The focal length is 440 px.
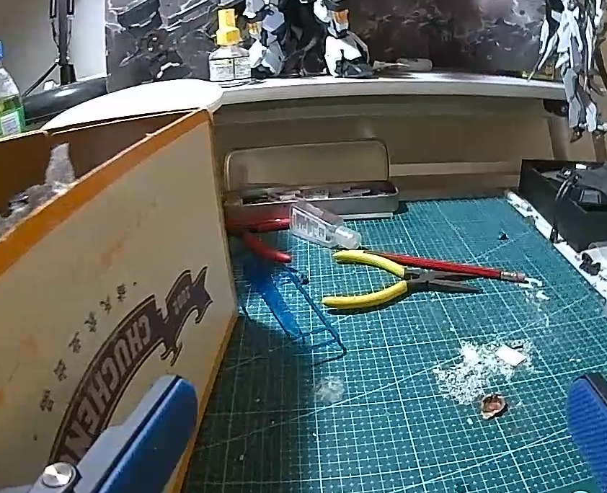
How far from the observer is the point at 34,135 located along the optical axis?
0.28 m

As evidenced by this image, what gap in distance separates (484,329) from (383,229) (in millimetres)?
177

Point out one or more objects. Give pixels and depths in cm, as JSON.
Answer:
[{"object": "green cutting mat", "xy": [384, 490], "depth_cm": 18.7}, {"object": "metal tin", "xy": [312, 180], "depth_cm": 53.9}, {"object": "cardboard box", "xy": [24, 346], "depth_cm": 10.5}]

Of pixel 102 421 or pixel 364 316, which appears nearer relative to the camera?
pixel 102 421

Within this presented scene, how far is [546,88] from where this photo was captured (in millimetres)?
427

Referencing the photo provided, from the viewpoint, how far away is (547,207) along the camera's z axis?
427 mm

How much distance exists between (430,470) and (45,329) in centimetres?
18.1

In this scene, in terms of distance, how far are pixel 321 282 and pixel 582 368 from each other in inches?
8.26

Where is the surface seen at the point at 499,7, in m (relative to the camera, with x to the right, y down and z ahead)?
(0.233, -0.304, 0.460)

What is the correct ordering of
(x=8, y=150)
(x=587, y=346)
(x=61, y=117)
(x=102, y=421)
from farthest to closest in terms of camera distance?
(x=61, y=117), (x=8, y=150), (x=587, y=346), (x=102, y=421)

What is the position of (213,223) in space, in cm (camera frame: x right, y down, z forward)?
(-5.7, -1.5, 27.8)

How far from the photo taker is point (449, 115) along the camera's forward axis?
0.54 m

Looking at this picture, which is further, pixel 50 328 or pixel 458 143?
pixel 458 143

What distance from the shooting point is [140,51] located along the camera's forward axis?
0.45m

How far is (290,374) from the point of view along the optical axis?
10.56 inches

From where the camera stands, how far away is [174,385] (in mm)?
106

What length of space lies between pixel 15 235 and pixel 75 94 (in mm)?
436

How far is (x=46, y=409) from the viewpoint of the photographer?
11.1 cm
